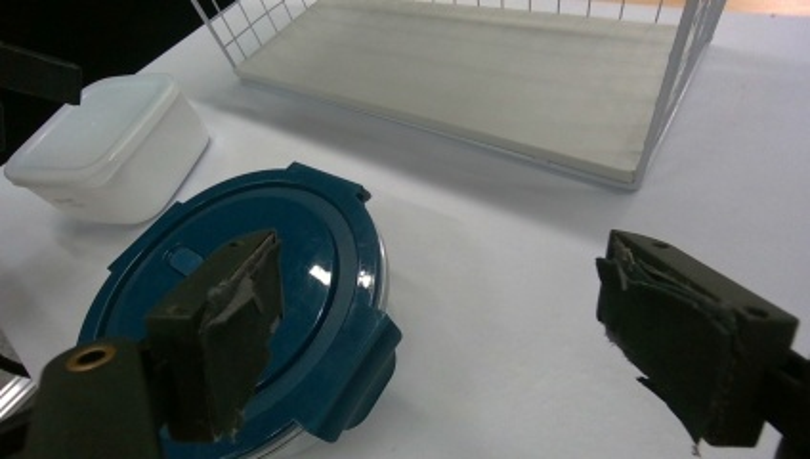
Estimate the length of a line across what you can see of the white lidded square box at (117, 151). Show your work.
Real size ≈ 12.9 cm
Opposite edges: (60, 209), (179, 90)
Size in the image = sqrt((179 - 60)^2 + (209 - 90)^2) = 168 px
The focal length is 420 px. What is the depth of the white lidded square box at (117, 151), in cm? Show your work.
Depth = focal length * real size / size in the image = 420 * 12.9 / 168 = 32.2 cm
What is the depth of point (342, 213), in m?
0.200
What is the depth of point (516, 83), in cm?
30.9
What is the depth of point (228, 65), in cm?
46.5
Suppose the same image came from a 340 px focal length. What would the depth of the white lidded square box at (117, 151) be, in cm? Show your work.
Depth = focal length * real size / size in the image = 340 * 12.9 / 168 = 26.1 cm
